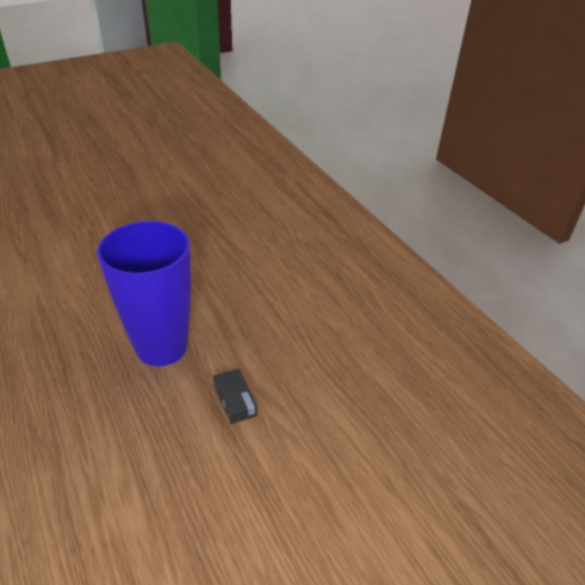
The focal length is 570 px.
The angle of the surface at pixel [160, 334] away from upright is 7°.
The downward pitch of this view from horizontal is 40°.
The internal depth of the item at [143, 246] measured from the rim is 15.5 cm.
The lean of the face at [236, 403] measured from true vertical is 90°.
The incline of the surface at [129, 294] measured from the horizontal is 86°.
